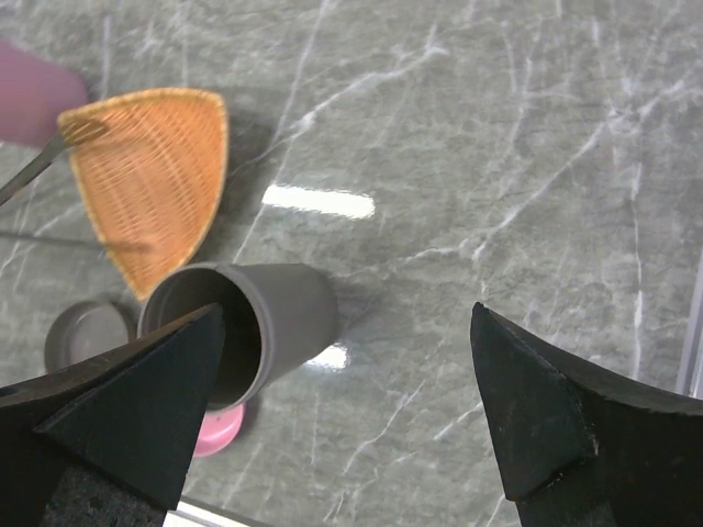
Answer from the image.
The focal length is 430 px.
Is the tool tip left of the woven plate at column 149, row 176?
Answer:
No.
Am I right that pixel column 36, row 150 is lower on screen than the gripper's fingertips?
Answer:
No.
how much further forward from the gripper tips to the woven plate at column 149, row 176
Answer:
Approximately 11.9 in.
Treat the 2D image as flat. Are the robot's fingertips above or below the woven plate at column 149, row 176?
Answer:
Below.
